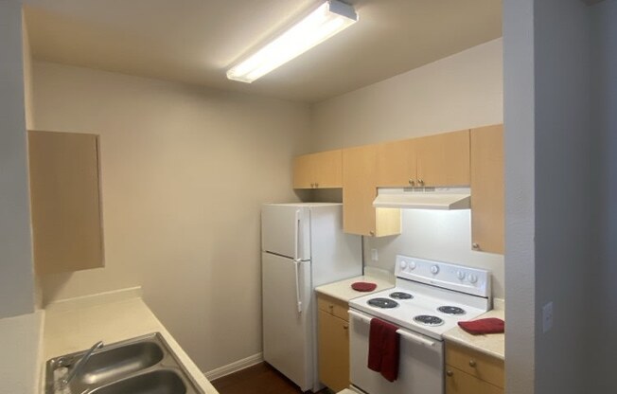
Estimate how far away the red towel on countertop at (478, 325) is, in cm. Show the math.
Edge pixels: (459, 327), (504, 323)
Actual size: about 26.9 cm
Size in the image = sqrt((504 - 459)^2 + (327 - 323)^2) = 45 px
Focal length: about 340 px
Distance from the camera = focal length * actual size / size in the image = 340 * 26.9 / 45 = 203.2 cm
